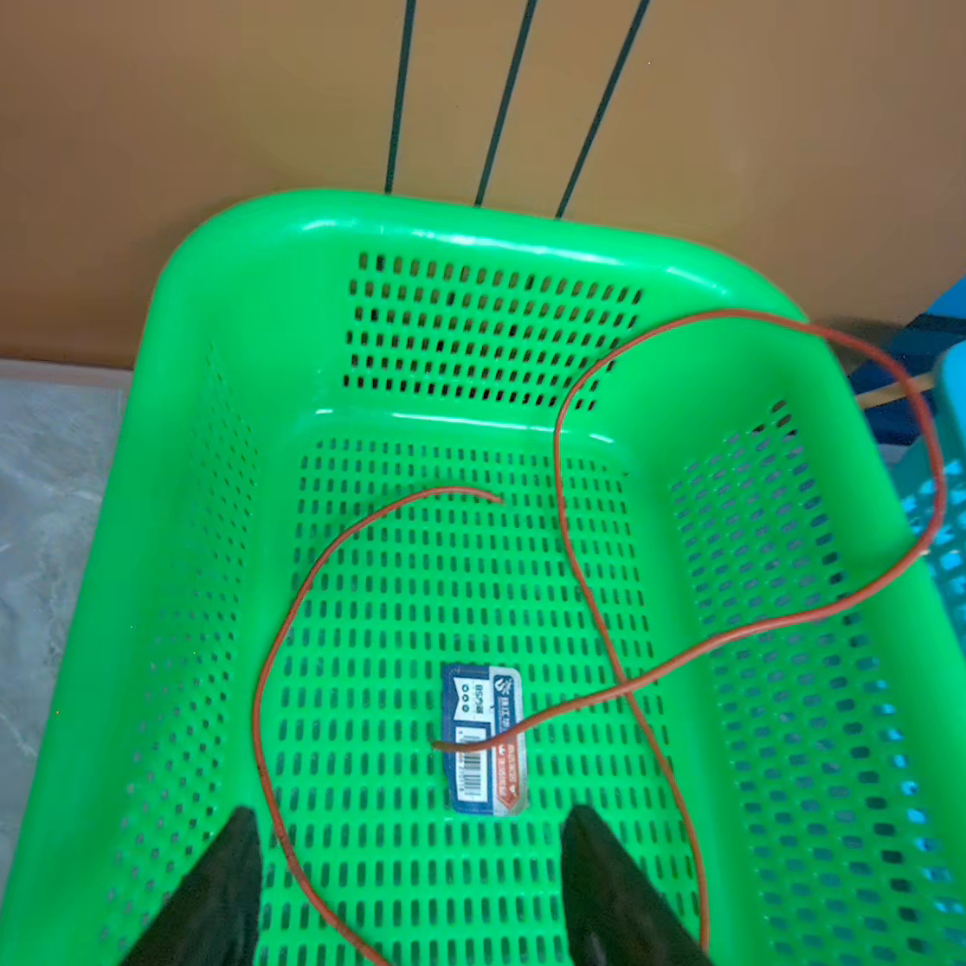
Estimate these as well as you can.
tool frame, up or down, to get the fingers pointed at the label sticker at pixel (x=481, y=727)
Down.
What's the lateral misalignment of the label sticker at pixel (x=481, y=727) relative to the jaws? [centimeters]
Right 2.6 centimeters.
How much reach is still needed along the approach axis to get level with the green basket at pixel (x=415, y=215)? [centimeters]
19.6 centimeters.
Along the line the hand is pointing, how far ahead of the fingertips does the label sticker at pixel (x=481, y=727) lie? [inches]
4.5 inches.
